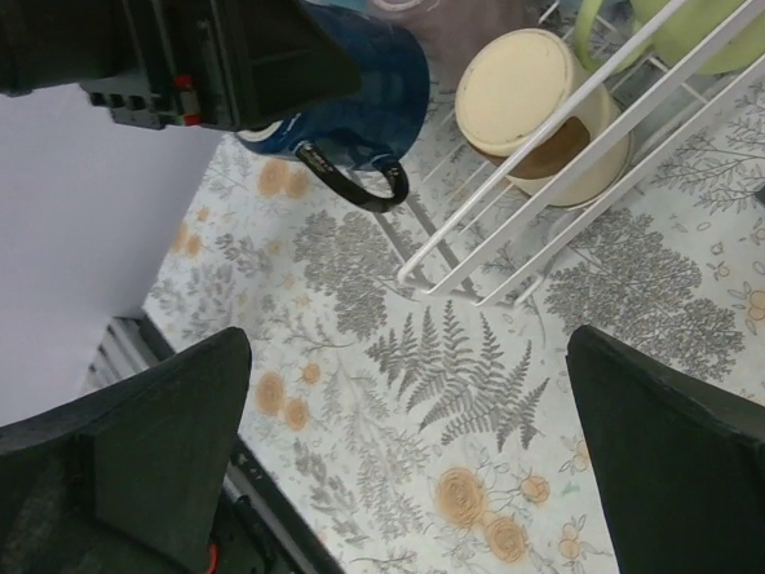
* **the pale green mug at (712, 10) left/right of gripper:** right
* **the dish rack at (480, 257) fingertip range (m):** 0.154
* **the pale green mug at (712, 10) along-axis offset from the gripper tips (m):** 0.168
